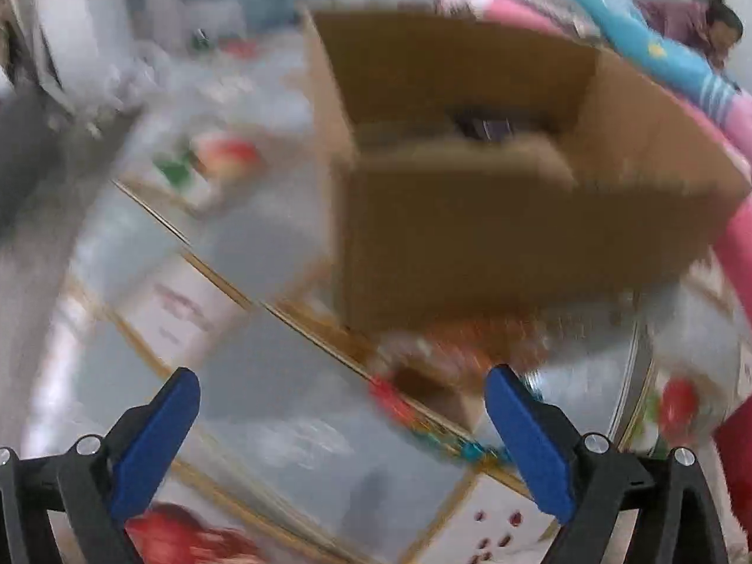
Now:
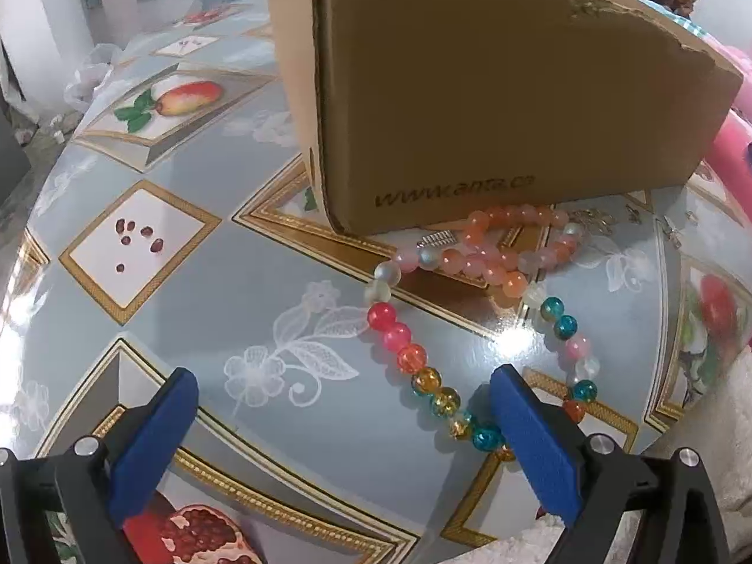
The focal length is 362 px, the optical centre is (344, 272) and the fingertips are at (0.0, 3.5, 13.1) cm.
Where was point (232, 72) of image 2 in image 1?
[271, 135]
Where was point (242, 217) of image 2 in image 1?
[273, 306]
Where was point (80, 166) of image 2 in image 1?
[123, 215]
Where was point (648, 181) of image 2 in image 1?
[638, 282]
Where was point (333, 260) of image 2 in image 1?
[344, 356]
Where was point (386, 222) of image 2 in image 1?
[389, 328]
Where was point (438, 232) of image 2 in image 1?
[430, 337]
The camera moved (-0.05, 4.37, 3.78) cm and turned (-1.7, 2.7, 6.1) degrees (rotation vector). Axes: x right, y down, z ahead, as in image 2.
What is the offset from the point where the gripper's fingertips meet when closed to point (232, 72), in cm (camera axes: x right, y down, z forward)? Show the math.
In image 1: (271, 135)
Lens distortion: too large to triangulate
Depth ~ 26.3 cm
Right of the camera ~ -9.5 cm
Down from the camera ~ -17.0 cm
From the fingertips = (right, down, depth) - fingertips = (-9.5, -17.0, 26.3) - (0.0, 3.5, 13.1) = (-9.5, -20.5, 13.2) cm
If I closed now, would that point be between the fingertips? no
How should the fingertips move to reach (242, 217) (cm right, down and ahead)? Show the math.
In image 1: (273, 306)
Lens distortion: small
Without the rotation = (273, 306) rotated by (1.7, -2.7, -6.1) degrees = (259, 304)
Shift in y = 304 - 217 = 87 px
Pixels from centre = 304 - 272 = 32 px
Depth = (focal length * move down - pixels from centre * move ahead) / shift = (362 * 4.37 - 32 * 3.78) / 87 = (1581.94 - 120.96) / 87 = 1460.98 / 87 = 16.8 cm
Right of the camera ~ -4.9 cm
Down from the camera ~ -2.6 cm
From the fingertips = (right, down, depth) - fingertips = (-4.9, -2.6, 16.8) - (0.0, 3.5, 13.1) = (-4.9, -6.1, 3.7) cm
If I closed now, would that point be between the fingertips? no
